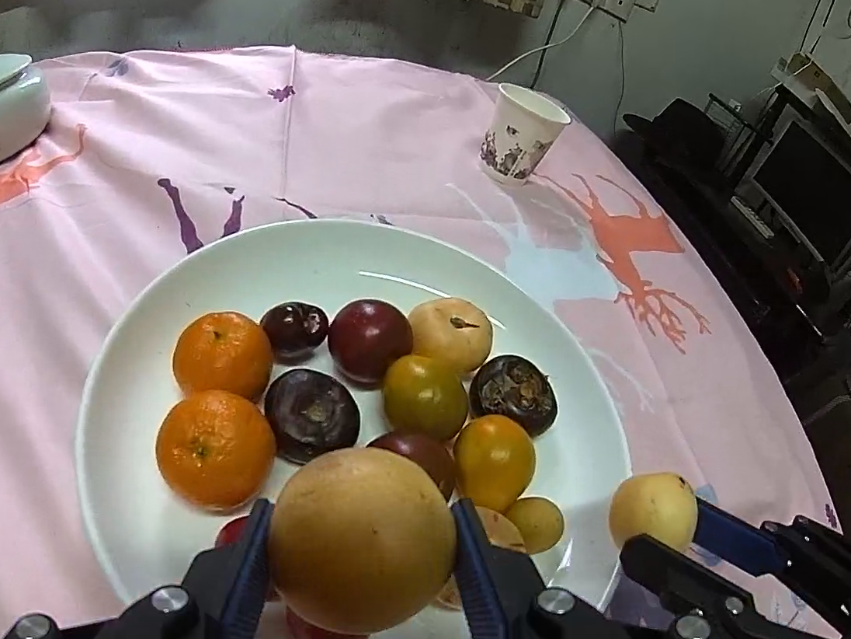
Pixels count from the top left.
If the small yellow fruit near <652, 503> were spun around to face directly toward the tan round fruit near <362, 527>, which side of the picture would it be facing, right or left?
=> Left
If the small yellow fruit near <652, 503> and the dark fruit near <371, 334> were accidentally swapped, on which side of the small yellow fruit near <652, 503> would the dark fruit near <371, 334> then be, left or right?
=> Right
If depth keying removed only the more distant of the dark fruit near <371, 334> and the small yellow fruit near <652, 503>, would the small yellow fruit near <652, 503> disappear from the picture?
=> No
